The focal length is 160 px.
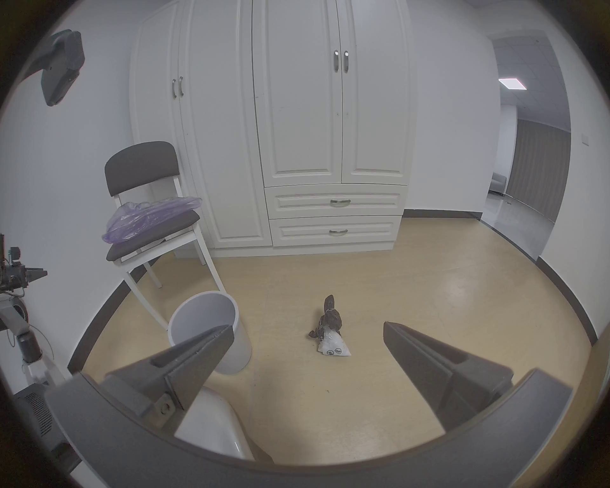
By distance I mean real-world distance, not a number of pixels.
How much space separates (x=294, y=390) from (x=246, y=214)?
0.845 metres

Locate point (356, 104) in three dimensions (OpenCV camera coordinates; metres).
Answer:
(0.237, -0.644, 0.597)

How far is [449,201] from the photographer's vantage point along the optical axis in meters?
1.382

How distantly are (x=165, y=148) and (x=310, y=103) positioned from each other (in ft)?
2.435

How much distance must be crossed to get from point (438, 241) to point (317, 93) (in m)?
1.329

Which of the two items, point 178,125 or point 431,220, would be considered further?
point 431,220

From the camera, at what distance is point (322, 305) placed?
0.720 metres

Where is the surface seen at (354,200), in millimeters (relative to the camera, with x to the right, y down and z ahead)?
(267, -235, 857)

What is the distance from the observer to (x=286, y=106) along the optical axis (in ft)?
1.982

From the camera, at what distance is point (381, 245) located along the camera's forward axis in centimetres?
102.6

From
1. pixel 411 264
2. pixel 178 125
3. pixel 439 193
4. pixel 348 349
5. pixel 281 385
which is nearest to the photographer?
pixel 281 385

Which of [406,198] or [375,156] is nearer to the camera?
[375,156]

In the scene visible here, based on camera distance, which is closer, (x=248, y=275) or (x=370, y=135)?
(x=370, y=135)

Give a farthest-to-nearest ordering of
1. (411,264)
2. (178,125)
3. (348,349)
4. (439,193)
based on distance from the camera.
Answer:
(439,193)
(411,264)
(178,125)
(348,349)

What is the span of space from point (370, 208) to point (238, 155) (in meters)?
0.750

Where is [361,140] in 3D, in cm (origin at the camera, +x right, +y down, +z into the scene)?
(27.3, -50.0, 69.2)

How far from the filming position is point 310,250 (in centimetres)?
104.1

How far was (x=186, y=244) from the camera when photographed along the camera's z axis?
1.004 metres

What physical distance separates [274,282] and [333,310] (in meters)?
0.412

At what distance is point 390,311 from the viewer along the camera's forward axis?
658 mm

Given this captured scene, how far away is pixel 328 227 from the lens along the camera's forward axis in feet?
3.101

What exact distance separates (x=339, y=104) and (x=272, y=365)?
1103mm

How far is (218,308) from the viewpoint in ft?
1.685
